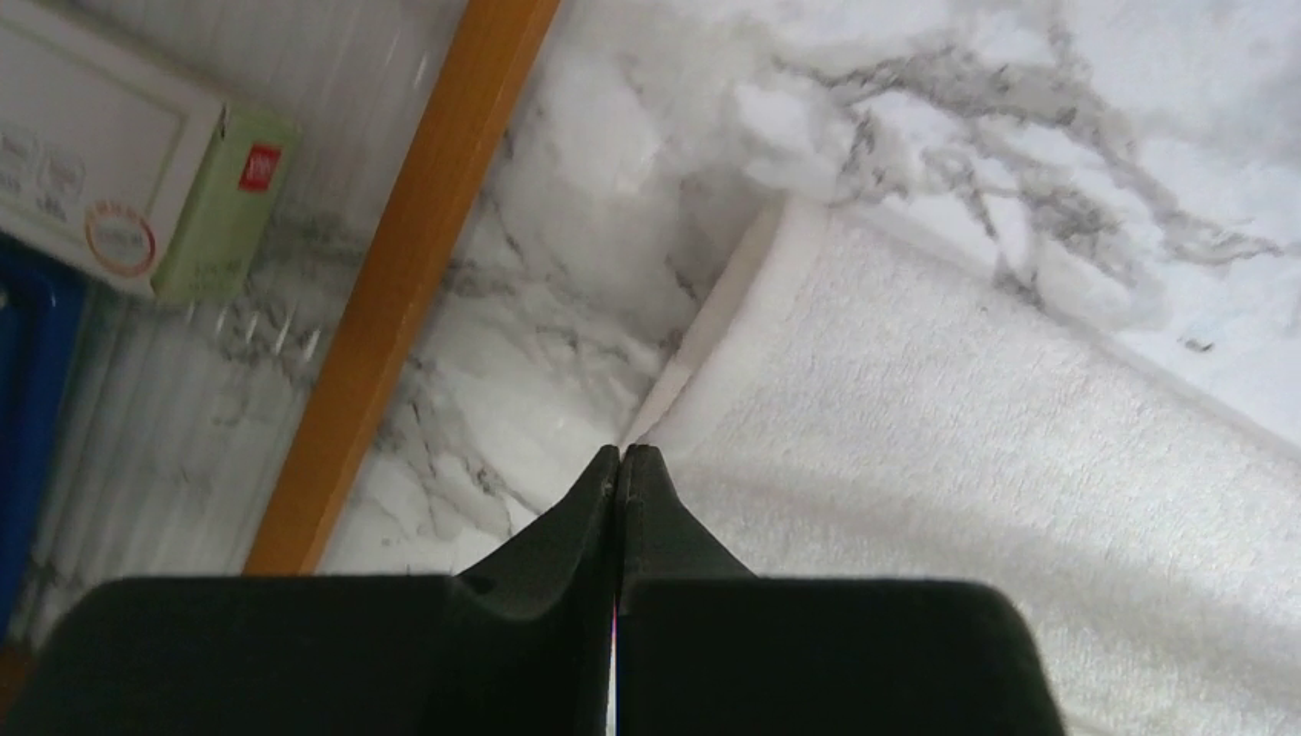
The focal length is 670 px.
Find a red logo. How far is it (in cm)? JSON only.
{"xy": [264, 157], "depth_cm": 17.2}
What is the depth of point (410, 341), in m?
0.20
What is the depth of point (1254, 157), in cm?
18.8
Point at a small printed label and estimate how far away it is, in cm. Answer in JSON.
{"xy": [120, 236], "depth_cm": 15.9}
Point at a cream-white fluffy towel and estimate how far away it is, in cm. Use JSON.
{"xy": [901, 433], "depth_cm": 20.9}
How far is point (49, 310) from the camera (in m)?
0.20
